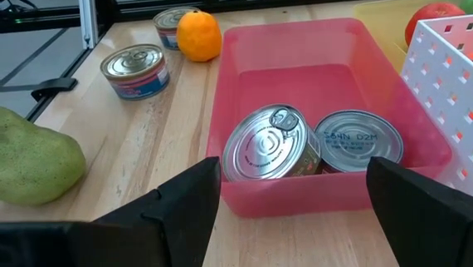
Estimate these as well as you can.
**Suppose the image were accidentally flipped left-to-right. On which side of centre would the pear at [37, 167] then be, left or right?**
Right.

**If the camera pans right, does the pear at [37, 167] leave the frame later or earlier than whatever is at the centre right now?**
Earlier.

